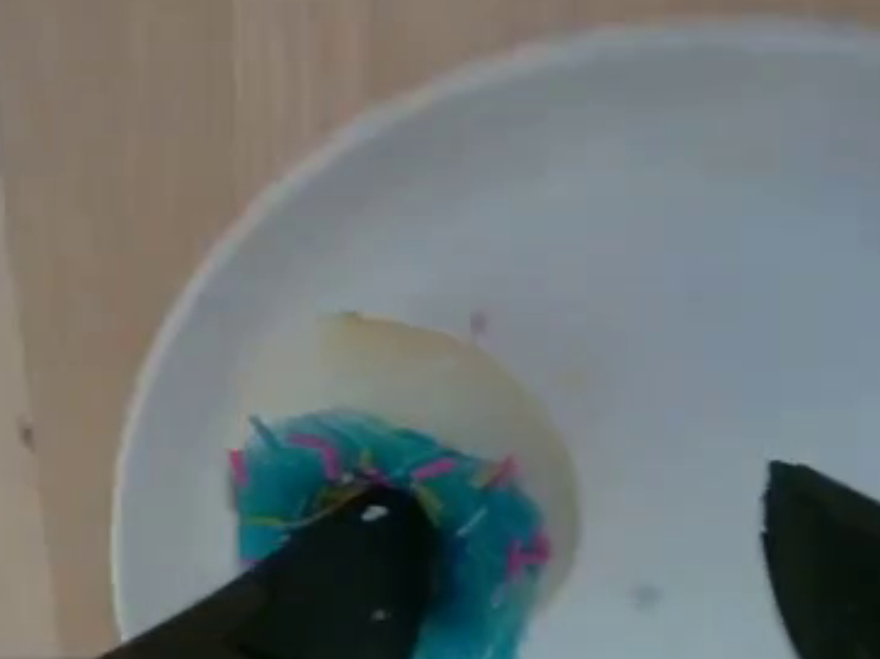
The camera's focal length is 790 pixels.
If the gripper moved left, as seen from its wrist camera, would that carry it toward the mini blue donut at (284, 459)?
Yes.
Which border of the image, left or right, is nearer to the white plate at (813, 248)?
Right.
If you push the mini blue donut at (284, 459) sideways from its right side, as seen from the camera, does it move toward the gripper or away from the gripper?
Away from the gripper.
